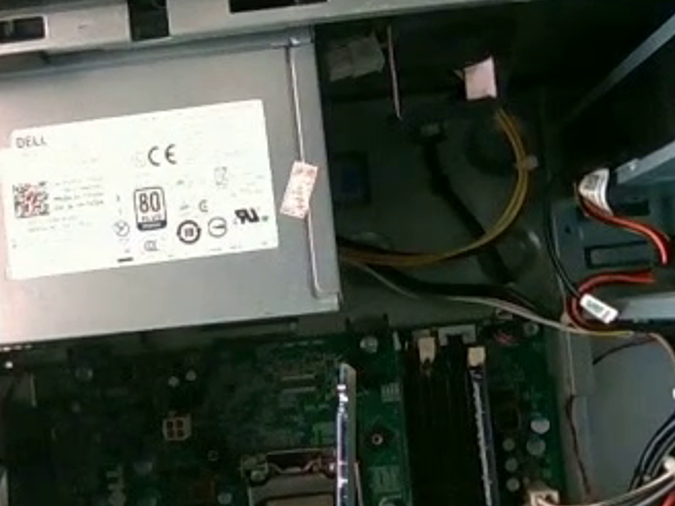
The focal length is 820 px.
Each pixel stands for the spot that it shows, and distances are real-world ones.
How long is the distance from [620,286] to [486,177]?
0.310ft

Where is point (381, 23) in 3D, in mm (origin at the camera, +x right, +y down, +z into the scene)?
(12, -64, 237)

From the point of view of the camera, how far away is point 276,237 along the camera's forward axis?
0.760 feet

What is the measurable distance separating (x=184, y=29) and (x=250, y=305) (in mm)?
78

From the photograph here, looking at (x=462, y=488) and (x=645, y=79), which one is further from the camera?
(x=462, y=488)

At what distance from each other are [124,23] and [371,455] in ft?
0.721

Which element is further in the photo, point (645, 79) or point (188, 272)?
point (645, 79)

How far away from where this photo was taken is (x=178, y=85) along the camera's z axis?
23.5 centimetres

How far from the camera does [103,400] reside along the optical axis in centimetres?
36.6

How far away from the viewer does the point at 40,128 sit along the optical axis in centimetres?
23.4

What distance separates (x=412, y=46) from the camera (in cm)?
23.9

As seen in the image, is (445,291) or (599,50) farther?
(445,291)

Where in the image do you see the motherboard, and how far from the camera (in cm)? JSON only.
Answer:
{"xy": [178, 478], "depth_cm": 36.2}

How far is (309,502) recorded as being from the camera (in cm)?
35.7

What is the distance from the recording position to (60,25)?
0.744 ft

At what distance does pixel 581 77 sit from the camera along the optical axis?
359 mm

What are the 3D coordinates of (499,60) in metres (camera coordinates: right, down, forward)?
(0.046, -0.054, 0.240)

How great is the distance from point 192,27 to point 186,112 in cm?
2.3
